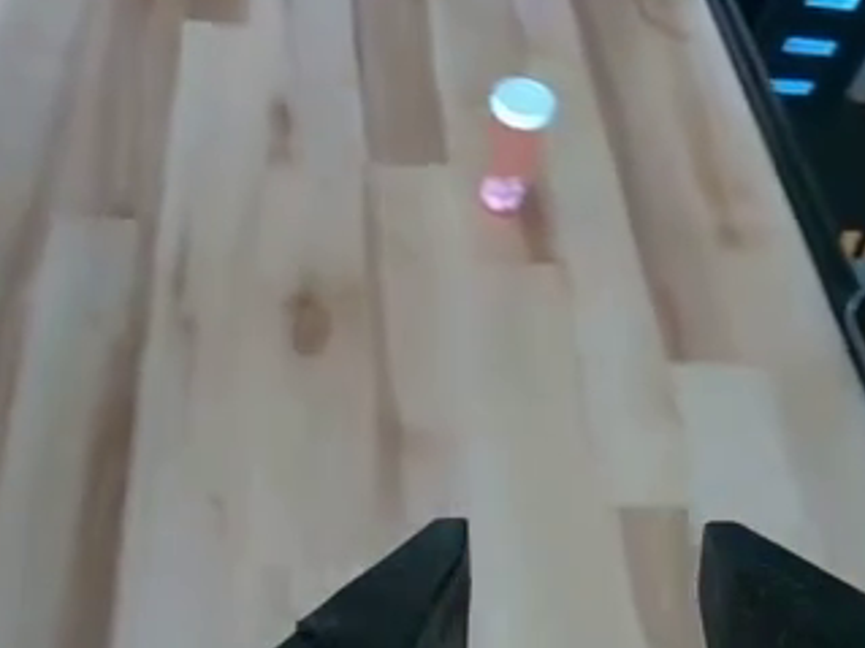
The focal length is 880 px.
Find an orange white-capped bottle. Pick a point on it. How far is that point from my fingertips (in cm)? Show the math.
Where the fingertips would meet: at (602, 565), depth ≈ 11.0 cm
Orange white-capped bottle: at (524, 101), depth ≈ 38.3 cm
Ahead = object depth − fingertip depth = 38.3 − 11.0 = 27.3 cm
Right of the fingertips ≈ -0.8 cm
Down from the fingertips ≈ -15.4 cm
Total distance = √(ahead² + right² + down²) = √(27.3² + (-0.8)² + (-15.4)²) = 31.4 cm
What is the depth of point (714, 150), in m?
0.486
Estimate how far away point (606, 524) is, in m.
0.348
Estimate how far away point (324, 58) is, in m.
0.467
